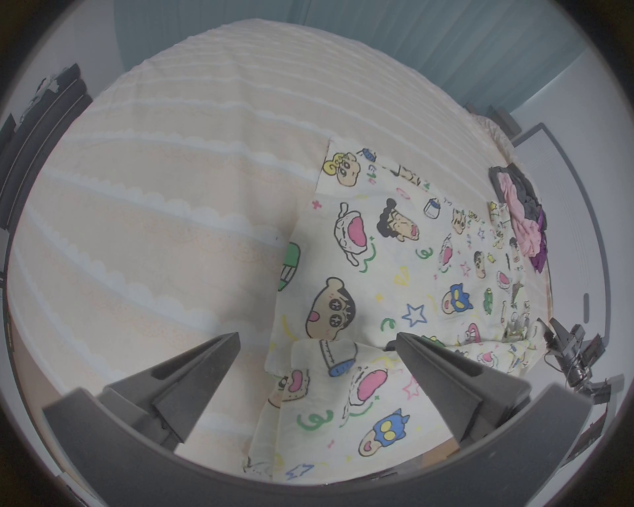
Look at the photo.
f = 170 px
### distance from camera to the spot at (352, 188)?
16.7 centimeters.

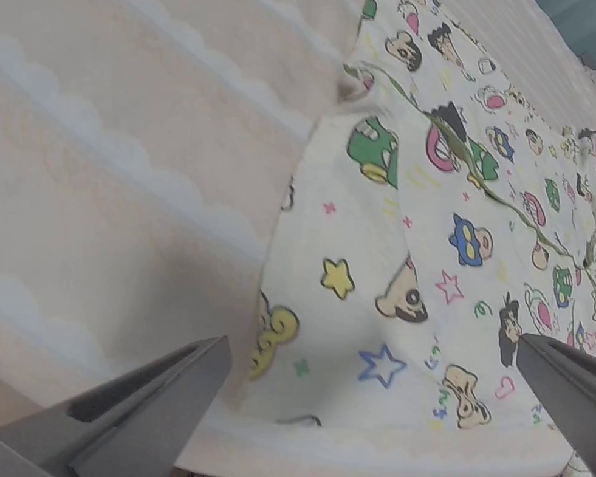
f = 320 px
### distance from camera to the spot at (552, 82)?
49.6 centimeters.

